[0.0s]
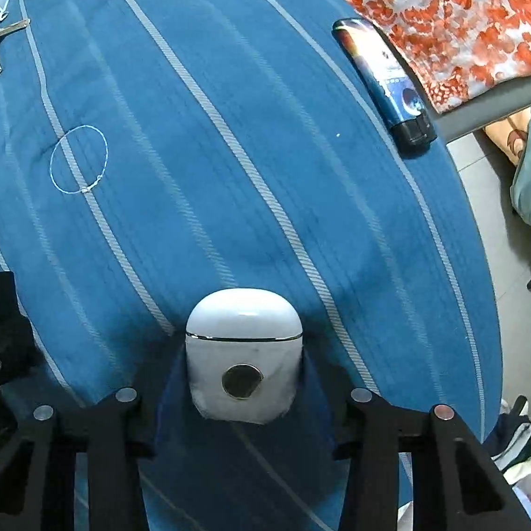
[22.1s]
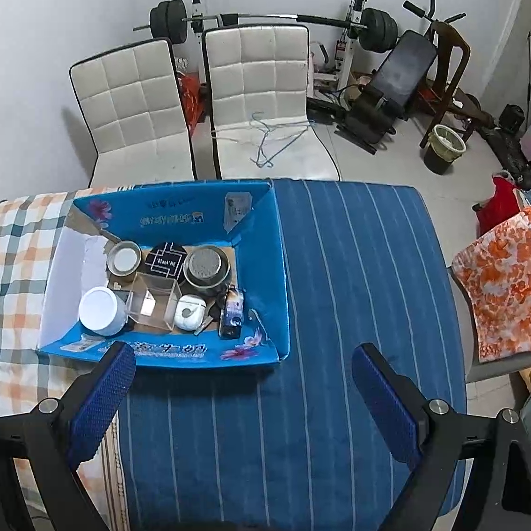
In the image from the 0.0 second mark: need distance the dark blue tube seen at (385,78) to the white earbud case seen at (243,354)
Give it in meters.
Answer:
roughly 0.140m
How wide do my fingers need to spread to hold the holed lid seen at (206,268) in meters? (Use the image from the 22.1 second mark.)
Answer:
roughly 0.069m
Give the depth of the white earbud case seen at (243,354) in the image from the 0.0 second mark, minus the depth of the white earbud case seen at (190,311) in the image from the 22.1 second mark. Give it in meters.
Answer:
-0.320m
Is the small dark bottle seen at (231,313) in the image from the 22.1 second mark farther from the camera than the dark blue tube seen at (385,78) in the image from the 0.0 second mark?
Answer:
yes
